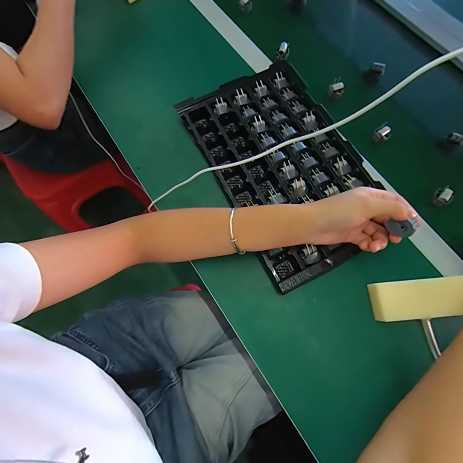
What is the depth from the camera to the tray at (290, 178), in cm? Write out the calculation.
Edge pixels: (239, 78), (343, 263)
True size parallel to the image plane ≈ 34.3 cm
Apparent size = √((343 − 239)² + (263 − 78)²) = 212 px
Focal length ≈ 240 px
Depth = focal length × true size ÷ apparent size = 240 × 34.3 ÷ 212 = 38.8 cm
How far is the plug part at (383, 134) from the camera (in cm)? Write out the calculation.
Edge pixels: (373, 141), (390, 127)
True size parallel to the image plane ≈ 4.0 cm
Apparent size = √((390 − 373)² + (141 − 127)²) = 22 px
Depth = focal length × true size ÷ apparent size = 240 × 4.0 ÷ 22 = 43.6 cm
